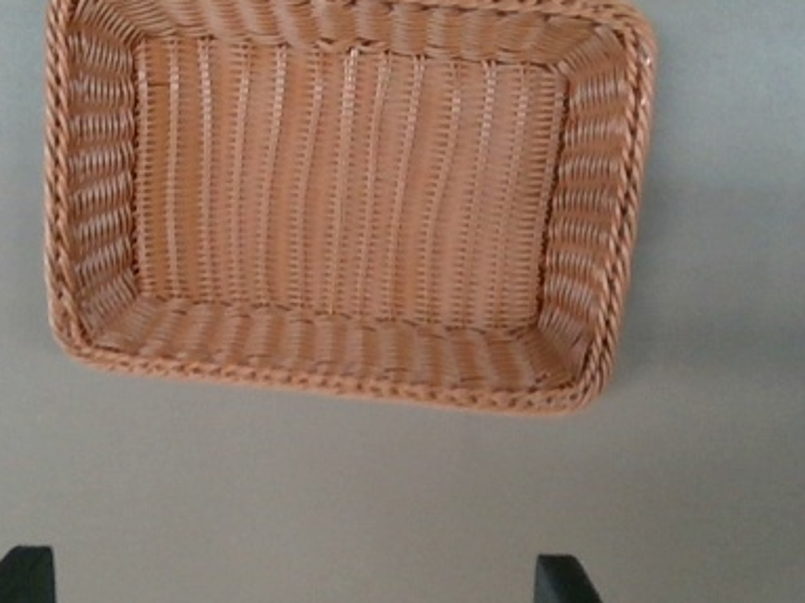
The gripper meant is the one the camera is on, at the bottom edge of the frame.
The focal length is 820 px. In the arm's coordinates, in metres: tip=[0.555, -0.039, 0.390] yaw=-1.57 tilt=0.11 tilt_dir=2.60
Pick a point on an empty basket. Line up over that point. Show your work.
Empty basket: at (343, 179)
Where the gripper would land: (363, 281)
Gap right in the image ≈ -0.012 m
Gap up in the image ≈ 0.067 m
Image right, in the arm's axes = (cos(yaw), sin(yaw)) = (cos(-1.57), sin(-1.57)) = (0.001, -1.000)
Image up, in the arm's axes = (-sin(yaw), cos(yaw)) = (1.000, 0.001)
Move = gap right × image right + gap up × image up = -0.012 × (0.001, -1.000) + 0.067 × (1.000, 0.001) = (0.067, 0.012) m
New position = tip + move = (0.555, -0.039) + (0.067, 0.012) = (0.622, -0.027) m
Length of the move = √(0.067² + 0.012²) = 0.068 m
Lined up before moving (within 0.02 m)? 0.068 ≥ 0.02, so no
